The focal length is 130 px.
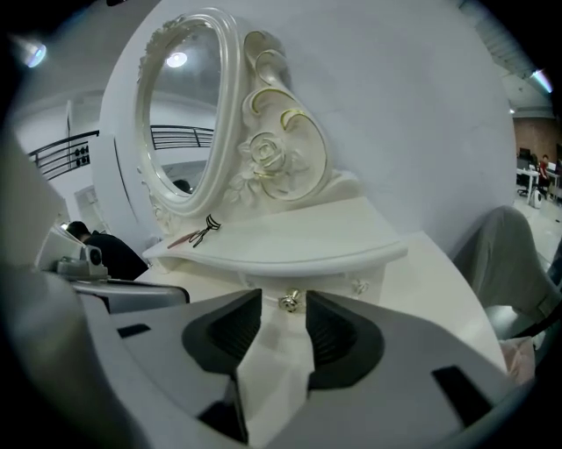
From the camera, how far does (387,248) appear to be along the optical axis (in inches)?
2.85

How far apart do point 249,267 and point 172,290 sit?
0.241 ft

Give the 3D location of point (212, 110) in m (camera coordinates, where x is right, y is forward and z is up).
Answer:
(-2.152, 3.032, 3.498)

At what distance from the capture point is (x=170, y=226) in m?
0.41

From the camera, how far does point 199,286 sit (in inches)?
9.66

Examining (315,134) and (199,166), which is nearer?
(315,134)

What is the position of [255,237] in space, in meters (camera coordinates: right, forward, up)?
(-0.033, 0.163, -0.016)

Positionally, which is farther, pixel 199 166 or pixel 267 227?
pixel 199 166

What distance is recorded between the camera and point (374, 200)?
0.19m

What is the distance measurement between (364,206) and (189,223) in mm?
433

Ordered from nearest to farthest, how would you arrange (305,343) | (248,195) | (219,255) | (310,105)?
(305,343)
(219,255)
(310,105)
(248,195)

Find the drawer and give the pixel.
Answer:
(327, 285)

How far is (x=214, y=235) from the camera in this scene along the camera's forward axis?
9.03 inches

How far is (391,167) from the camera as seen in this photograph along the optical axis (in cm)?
16.1

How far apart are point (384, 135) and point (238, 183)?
0.843ft

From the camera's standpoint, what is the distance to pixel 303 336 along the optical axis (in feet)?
0.37

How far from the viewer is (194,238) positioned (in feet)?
0.84

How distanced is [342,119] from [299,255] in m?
0.21
